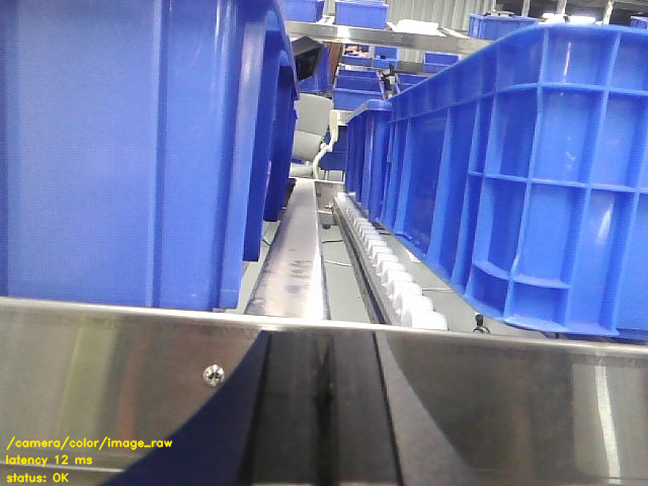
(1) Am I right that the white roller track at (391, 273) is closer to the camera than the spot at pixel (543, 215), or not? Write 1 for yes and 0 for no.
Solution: 0
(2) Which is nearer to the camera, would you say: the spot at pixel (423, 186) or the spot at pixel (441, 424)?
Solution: the spot at pixel (441, 424)
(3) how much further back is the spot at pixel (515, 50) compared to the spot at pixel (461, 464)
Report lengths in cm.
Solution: ~20 centimetres
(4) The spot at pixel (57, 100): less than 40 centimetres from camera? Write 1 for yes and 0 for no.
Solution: 1
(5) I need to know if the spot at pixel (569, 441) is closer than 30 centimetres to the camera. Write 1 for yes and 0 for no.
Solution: 1
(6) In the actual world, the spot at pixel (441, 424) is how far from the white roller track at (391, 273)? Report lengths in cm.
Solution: ~29 centimetres
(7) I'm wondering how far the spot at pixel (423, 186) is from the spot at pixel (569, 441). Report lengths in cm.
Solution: ~29 centimetres
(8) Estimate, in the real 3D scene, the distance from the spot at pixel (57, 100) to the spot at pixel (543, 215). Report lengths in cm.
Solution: ~24 centimetres
